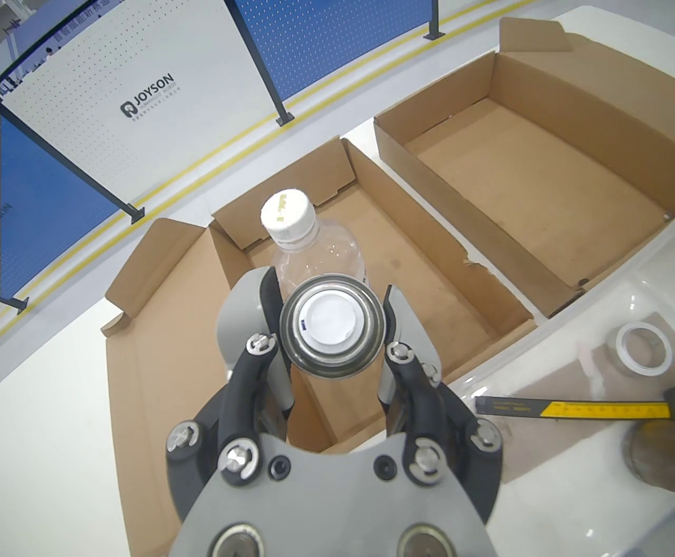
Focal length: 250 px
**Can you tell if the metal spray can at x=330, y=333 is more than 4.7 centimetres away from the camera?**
yes

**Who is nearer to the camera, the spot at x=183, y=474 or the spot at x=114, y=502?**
the spot at x=183, y=474

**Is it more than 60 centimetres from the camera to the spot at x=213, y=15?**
yes

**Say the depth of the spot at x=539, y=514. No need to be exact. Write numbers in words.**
eighteen centimetres

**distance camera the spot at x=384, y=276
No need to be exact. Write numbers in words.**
thirty-one centimetres

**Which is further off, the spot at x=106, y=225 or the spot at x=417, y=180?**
the spot at x=106, y=225

